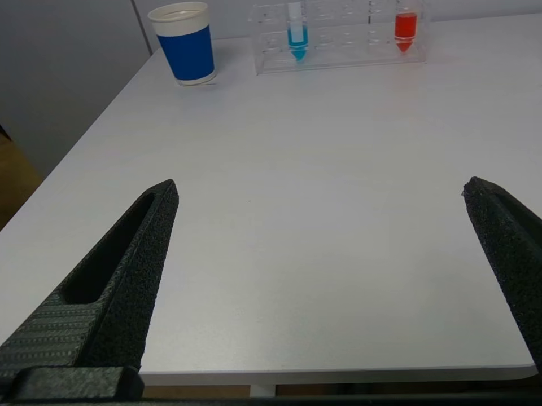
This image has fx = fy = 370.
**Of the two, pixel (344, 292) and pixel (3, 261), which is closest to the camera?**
Pixel (344, 292)

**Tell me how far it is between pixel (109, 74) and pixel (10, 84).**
Approx. 23.9 cm

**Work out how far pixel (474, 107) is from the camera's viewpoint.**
Approx. 38.1 cm

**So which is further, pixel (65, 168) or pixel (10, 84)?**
Pixel (10, 84)

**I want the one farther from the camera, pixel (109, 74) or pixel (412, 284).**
Pixel (109, 74)

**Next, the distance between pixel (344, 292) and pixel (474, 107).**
Approx. 27.8 cm

